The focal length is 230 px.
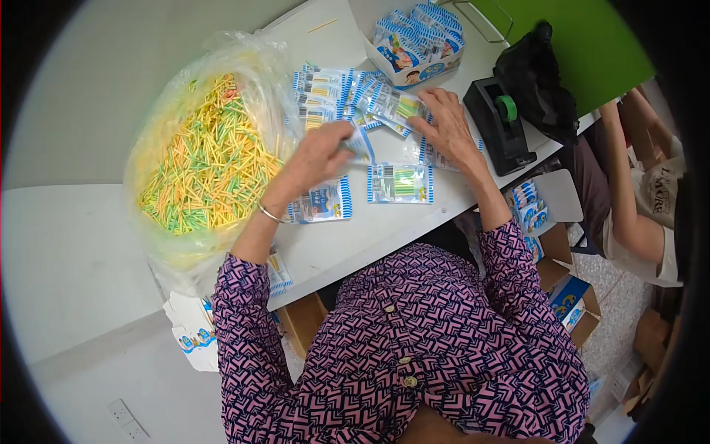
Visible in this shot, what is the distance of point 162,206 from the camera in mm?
383

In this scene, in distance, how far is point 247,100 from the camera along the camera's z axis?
33.9 centimetres

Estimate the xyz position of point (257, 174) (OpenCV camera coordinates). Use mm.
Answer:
(-169, -103, 399)

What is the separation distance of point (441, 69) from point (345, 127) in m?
0.208

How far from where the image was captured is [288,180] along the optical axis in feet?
0.896

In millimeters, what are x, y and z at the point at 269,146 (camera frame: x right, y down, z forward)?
(-140, -151, 378)

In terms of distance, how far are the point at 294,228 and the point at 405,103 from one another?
28.9 centimetres

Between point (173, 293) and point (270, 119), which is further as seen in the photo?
point (173, 293)

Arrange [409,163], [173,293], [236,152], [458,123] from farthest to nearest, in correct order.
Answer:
[173,293] > [236,152] > [409,163] > [458,123]

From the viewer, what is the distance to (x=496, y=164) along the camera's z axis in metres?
0.300

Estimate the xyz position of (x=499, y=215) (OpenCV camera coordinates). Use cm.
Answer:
(21.6, -1.9, 26.6)

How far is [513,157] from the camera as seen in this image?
26.1 cm

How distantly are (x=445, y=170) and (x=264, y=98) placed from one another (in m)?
0.334

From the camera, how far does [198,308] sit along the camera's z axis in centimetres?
46.8

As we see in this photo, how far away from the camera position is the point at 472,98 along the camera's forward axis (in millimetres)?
277

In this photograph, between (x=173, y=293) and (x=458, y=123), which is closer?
(x=458, y=123)

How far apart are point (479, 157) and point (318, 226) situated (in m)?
0.280

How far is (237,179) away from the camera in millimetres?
384

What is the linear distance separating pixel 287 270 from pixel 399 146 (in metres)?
0.298

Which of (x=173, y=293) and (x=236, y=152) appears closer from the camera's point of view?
(x=236, y=152)

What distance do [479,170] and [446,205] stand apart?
0.092m

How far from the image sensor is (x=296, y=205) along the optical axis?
0.393m

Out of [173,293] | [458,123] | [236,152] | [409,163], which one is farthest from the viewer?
[173,293]
